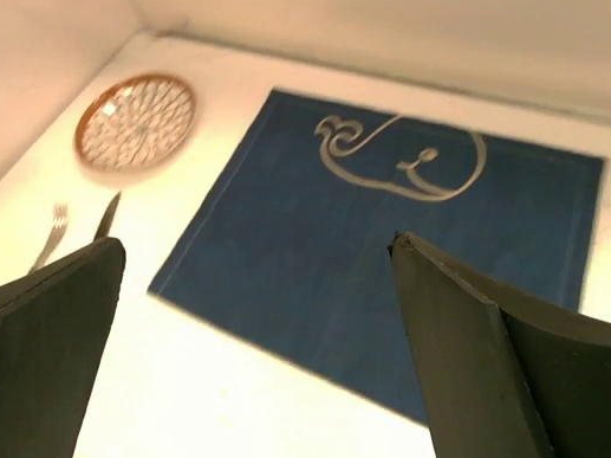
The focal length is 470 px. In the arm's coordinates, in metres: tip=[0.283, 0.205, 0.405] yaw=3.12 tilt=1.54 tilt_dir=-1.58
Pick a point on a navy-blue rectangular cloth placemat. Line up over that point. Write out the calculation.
Navy-blue rectangular cloth placemat: at (279, 260)
Spot straight below the gripper: (356, 447)
Gap right in the picture ≈ -0.070 m
Gap up in the picture ≈ 0.204 m
Picture right, in the arm's axes = (cos(yaw), sin(yaw)) = (cos(3.12), sin(3.12)) = (-1.000, 0.022)
Picture up, in the arm's axes = (-sin(yaw), cos(yaw)) = (-0.022, -1.000)
Move = gap right × picture right + gap up × picture up = -0.070 × (-1.000, 0.022) + 0.204 × (-0.022, -1.000) = (0.066, -0.206) m
New position = tip + move = (0.283, 0.205) + (0.066, -0.206) = (0.349, -0.001) m
Length of the move = √(0.066² + (-0.206)²) = 0.216 m
Already lined up (within 0.02 m)? 0.216 ≥ 0.02, so no
